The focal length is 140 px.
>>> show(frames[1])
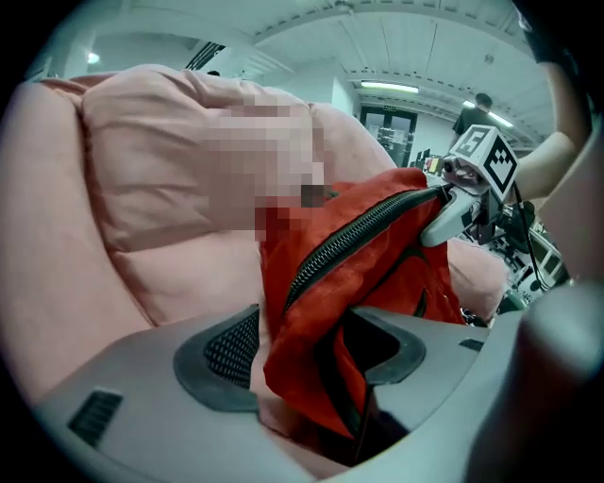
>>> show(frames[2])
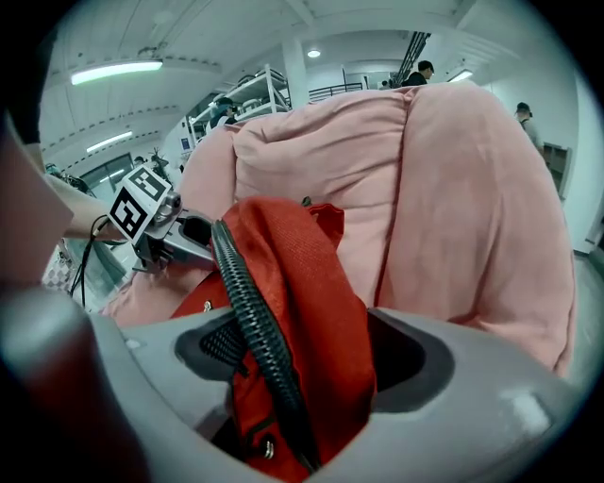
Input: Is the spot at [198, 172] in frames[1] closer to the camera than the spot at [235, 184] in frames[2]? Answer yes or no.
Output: yes
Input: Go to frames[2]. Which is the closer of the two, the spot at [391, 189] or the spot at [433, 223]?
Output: the spot at [433, 223]
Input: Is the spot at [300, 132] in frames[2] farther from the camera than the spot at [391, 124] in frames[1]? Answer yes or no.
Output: no
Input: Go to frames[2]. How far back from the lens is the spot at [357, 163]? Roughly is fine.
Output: 183 millimetres
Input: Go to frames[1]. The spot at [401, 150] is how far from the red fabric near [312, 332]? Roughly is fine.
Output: 5647 millimetres
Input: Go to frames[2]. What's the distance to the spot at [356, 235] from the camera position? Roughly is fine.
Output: 196 millimetres
